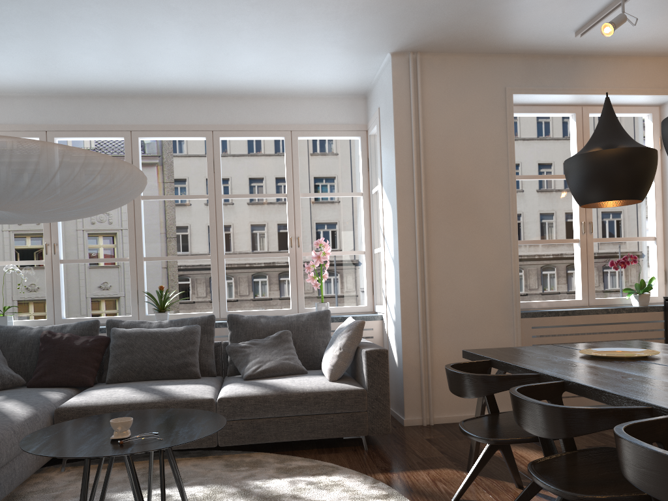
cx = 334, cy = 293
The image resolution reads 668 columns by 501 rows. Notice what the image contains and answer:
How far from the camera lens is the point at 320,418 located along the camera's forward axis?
12.0 ft

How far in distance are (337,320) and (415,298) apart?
83 centimetres

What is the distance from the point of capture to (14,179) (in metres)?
2.18

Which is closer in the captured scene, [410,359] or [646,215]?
[410,359]

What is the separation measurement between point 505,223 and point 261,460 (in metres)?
2.52

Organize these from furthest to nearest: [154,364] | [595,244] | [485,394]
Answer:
[595,244] → [154,364] → [485,394]

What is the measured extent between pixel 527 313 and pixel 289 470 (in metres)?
2.25

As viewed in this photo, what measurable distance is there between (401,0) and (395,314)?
2171mm

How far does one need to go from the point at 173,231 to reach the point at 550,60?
2252 inches

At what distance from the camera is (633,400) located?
70.5 inches

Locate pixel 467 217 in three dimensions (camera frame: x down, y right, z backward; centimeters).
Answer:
(-58, 102, -439)

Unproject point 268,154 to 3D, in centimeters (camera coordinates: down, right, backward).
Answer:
(-1427, -670, -5896)

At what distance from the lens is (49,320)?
4881 mm

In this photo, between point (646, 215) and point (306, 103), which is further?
point (646, 215)

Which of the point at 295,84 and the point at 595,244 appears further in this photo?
the point at 595,244

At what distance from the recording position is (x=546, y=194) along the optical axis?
49.5m

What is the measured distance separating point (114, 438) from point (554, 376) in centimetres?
177

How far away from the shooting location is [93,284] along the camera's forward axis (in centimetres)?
5846

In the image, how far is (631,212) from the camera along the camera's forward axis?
48.1 meters

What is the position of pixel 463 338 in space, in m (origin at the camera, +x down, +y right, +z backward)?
(0.34, 0.99, -4.39)

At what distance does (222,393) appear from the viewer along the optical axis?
12.1 ft

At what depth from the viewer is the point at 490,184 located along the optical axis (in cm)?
441

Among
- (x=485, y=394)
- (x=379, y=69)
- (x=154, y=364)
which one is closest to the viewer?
(x=485, y=394)
